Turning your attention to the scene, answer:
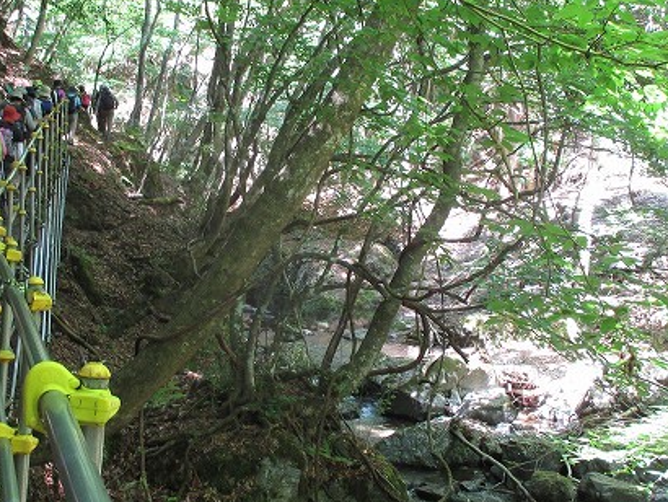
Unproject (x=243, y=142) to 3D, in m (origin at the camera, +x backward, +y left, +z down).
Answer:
(-9.72, 1.05, -1.25)

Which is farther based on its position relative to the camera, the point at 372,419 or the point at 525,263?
the point at 372,419

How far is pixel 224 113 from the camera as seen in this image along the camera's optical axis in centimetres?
1133

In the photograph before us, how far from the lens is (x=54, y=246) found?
31.3 ft

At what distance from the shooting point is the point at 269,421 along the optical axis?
8.73 meters

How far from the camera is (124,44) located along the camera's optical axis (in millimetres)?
30636

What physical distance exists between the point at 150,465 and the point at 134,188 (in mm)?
12140

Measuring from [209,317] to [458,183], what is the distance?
305 cm

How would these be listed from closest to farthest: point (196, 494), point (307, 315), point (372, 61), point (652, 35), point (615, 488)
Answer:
1. point (652, 35)
2. point (372, 61)
3. point (196, 494)
4. point (615, 488)
5. point (307, 315)

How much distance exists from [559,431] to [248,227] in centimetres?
1101

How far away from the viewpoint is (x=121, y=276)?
1341 centimetres

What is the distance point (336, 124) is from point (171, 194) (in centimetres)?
1560

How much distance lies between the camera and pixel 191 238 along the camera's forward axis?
12.8 meters

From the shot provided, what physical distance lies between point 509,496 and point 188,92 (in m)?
14.1

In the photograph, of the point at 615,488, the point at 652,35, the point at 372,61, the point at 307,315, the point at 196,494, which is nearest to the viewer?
the point at 652,35

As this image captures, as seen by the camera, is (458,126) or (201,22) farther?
(201,22)

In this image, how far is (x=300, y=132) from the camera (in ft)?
25.7

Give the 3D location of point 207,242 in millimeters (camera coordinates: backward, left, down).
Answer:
(-10899, 1637, -118)

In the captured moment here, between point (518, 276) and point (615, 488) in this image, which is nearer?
point (518, 276)

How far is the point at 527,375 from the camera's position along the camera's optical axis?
1857 centimetres

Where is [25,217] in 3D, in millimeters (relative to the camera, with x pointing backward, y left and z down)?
(-7049, 2604, -283)

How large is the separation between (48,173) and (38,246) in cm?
214

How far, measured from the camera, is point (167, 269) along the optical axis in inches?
538
